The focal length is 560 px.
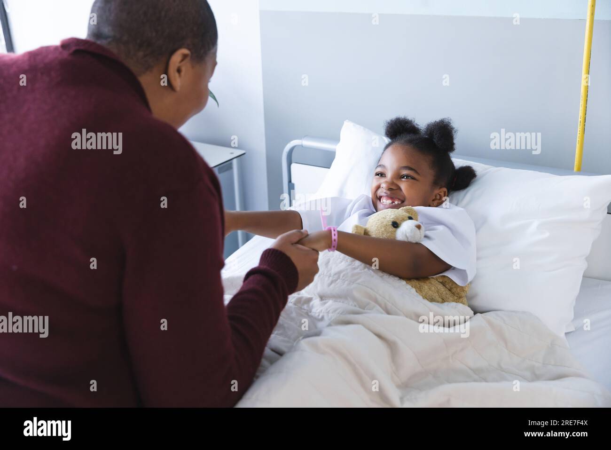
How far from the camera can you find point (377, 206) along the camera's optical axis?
1.63 meters

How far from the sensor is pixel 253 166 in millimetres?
2590

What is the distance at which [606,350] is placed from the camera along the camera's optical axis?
1.47 metres

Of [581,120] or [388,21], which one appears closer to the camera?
[581,120]

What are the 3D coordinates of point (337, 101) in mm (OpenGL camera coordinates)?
(129, 492, -2242)

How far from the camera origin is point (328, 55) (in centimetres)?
220

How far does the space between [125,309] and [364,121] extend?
5.23 ft

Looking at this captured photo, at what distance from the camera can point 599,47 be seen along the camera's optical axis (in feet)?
5.61

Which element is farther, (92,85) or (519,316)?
(519,316)

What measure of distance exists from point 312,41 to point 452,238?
113cm

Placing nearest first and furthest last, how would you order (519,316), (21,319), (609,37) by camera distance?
(21,319)
(519,316)
(609,37)

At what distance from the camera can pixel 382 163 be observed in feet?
5.45

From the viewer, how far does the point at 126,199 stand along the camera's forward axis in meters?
0.74

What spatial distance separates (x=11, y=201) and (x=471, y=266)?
43.2 inches

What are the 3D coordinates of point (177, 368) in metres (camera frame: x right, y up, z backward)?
(-0.18, -0.21, -0.80)

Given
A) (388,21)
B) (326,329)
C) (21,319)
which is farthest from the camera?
(388,21)

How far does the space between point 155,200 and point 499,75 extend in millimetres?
1505

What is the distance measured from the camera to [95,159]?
74cm

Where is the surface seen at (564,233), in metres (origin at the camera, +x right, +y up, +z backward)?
(0.71, -0.02, -1.54)

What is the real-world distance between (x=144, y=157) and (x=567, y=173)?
143cm

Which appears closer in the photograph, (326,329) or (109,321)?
(109,321)

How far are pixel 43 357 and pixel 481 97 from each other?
5.38 feet

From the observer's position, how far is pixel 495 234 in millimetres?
1589
